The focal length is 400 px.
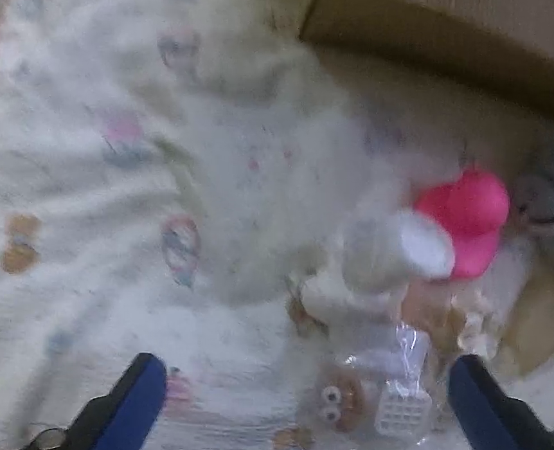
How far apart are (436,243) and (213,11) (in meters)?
0.157

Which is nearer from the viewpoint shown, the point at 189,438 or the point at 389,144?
the point at 189,438

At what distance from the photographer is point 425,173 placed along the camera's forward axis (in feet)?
0.608

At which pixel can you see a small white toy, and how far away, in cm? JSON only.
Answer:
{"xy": [377, 274], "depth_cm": 12.9}

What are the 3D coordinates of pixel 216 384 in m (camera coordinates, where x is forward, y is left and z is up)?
(0.152, 0.026, -0.065)

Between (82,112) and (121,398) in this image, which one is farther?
(82,112)

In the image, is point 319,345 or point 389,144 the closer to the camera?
point 319,345

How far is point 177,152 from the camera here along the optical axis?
0.557 ft

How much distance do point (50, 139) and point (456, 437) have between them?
0.233 meters

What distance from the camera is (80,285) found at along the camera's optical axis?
15.9 centimetres

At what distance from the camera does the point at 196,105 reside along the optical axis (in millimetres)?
170

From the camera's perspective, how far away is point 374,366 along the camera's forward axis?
0.476 feet

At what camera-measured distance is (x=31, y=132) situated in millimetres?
158

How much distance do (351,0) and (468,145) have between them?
0.355 feet

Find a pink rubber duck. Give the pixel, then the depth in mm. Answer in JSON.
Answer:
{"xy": [467, 216], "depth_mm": 154}

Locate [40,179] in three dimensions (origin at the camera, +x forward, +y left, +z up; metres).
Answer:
(0.159, 0.109, 0.022)

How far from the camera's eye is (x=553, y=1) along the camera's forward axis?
0.197 meters

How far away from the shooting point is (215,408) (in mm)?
148

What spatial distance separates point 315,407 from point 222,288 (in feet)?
0.213
